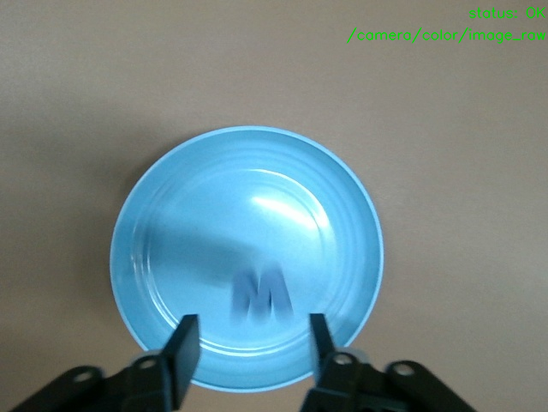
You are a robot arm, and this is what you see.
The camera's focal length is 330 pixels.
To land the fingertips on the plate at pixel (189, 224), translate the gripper 5.3cm left, 3.7cm up and 8.9cm forward.
